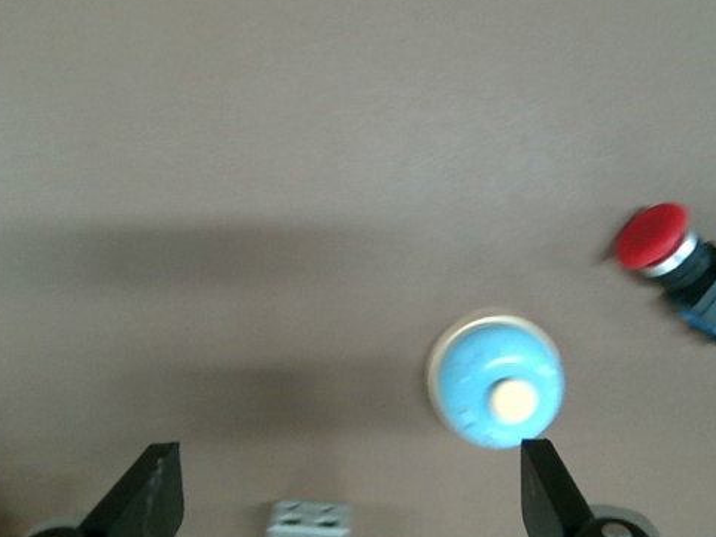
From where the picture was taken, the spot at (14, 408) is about 29.0 centimeters away.
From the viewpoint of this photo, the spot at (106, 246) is 28.2 centimeters away.
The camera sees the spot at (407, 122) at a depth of 27.7 centimeters.
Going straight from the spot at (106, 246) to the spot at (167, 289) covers 3.5 centimeters.
